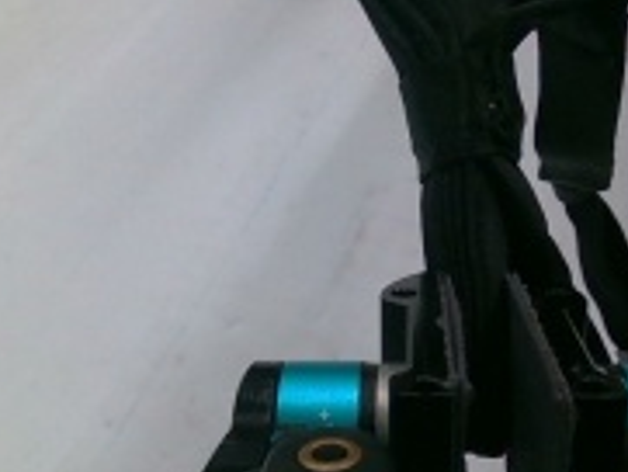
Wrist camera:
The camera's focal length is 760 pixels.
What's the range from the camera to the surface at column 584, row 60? 11.0 centimeters
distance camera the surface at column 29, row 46 34.4 centimeters
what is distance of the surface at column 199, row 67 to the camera 33.2 centimeters
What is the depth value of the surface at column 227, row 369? 24.0 centimeters
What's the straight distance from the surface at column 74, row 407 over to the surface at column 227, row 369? 4.7 centimeters
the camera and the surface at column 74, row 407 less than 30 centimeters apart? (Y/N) Y
